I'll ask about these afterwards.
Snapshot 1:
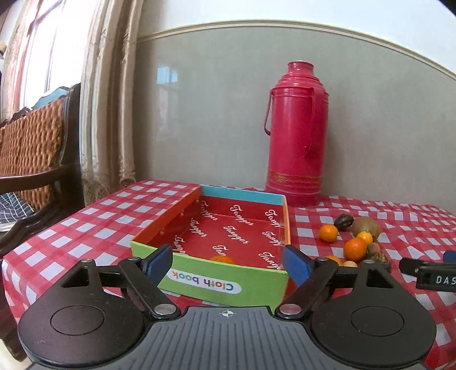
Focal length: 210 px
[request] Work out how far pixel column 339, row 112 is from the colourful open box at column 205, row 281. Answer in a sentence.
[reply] Measured point to point, pixel column 339, row 112 and the colourful open box at column 205, row 281 are 59.6cm apart.
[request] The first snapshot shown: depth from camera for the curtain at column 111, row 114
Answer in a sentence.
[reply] The curtain at column 111, row 114 is at a depth of 59.3cm.
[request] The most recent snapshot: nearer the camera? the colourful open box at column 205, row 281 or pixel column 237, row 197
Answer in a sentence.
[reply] Of pixel column 237, row 197 and the colourful open box at column 205, row 281, the one nearer the lens is the colourful open box at column 205, row 281.
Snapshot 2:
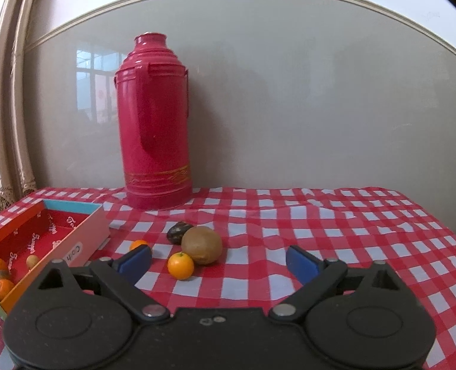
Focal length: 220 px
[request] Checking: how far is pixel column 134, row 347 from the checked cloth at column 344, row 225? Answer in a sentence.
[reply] Measured point to point, pixel column 134, row 347 and the checked cloth at column 344, row 225 are 39.8cm apart.
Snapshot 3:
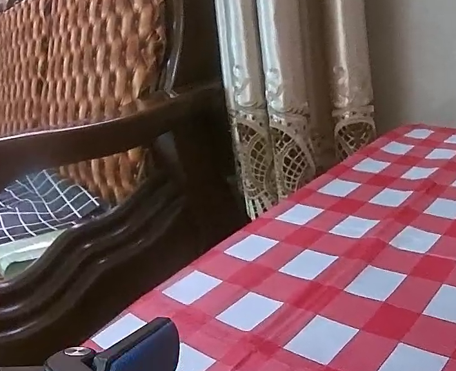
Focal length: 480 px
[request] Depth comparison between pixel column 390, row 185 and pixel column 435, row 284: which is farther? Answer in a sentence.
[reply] Of pixel column 390, row 185 and pixel column 435, row 284, the more remote from the camera is pixel column 390, row 185.
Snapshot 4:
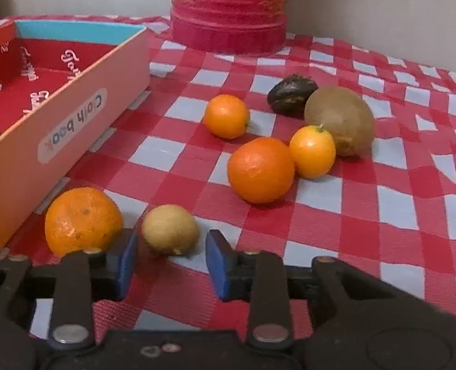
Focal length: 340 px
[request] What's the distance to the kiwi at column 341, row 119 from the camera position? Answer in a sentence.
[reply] The distance from the camera to the kiwi at column 341, row 119 is 22.0cm.
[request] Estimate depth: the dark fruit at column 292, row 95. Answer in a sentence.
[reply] From the lens, the dark fruit at column 292, row 95 is about 26.0cm away.
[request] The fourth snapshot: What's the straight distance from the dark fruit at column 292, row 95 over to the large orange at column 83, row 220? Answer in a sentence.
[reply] In the real scene, the dark fruit at column 292, row 95 and the large orange at column 83, row 220 are separated by 18.8cm, point to point.
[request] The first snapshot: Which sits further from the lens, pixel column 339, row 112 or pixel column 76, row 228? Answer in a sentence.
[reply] Ranking pixel column 76, row 228 and pixel column 339, row 112 by depth, the farther comes out as pixel column 339, row 112.
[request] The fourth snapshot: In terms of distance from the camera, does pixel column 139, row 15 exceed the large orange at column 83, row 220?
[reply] yep
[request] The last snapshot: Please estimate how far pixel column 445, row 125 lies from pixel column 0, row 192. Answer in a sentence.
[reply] The real-world distance between pixel column 445, row 125 and pixel column 0, row 192 is approximately 38.0cm.
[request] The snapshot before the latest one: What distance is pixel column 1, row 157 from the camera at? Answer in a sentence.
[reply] The depth of pixel column 1, row 157 is 51.1cm.
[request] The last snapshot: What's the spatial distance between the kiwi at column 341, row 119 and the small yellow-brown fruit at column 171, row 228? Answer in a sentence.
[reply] Taking depth into account, the kiwi at column 341, row 119 and the small yellow-brown fruit at column 171, row 228 are 13.7cm apart.
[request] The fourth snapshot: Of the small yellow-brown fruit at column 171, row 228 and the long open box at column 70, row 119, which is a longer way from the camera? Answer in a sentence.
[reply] Of the small yellow-brown fruit at column 171, row 228 and the long open box at column 70, row 119, the more remote from the camera is the long open box.
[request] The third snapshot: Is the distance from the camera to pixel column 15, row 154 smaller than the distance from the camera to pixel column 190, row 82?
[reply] yep
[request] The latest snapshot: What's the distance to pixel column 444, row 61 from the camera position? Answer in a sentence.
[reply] Looking through the camera, pixel column 444, row 61 is about 42.6cm away.
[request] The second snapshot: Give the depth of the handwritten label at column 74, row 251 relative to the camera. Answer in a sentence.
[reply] The distance from the camera to the handwritten label at column 74, row 251 is 23.3cm.
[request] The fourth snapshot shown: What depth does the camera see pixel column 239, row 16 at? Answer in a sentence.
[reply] The picture puts pixel column 239, row 16 at a depth of 33.6cm.
